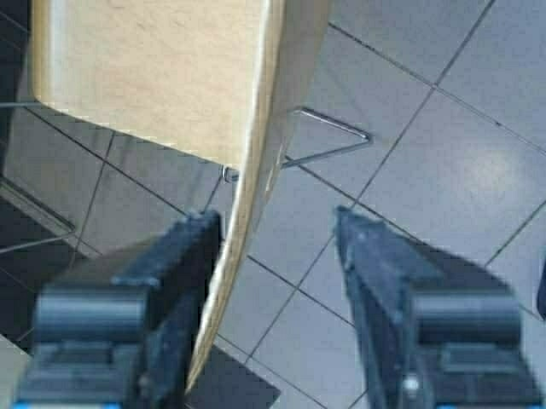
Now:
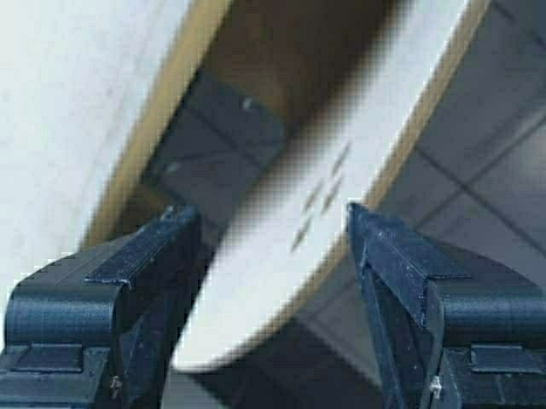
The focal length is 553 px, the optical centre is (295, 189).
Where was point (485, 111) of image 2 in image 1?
[409, 145]
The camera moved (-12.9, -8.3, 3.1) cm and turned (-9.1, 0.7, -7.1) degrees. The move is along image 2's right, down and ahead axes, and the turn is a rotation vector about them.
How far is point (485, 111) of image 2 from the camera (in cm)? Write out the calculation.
Same point in image 1: (409, 145)
Lens distortion: small
Without the rotation = (409, 145) rotated by (9.1, -0.7, 7.1) degrees = (415, 70)
Disparity in x = 415 - 485 = -70 px
Pixels from centre = 415 - 295 = 120 px
Depth = (focal length * move right - pixels from centre * move ahead) / disparity = (553 * (-12.9) - 120 * 3.1) / (-70) = (-7133.7 - 372) / (-70) = -7505.7 / (-70) = 107.2 cm
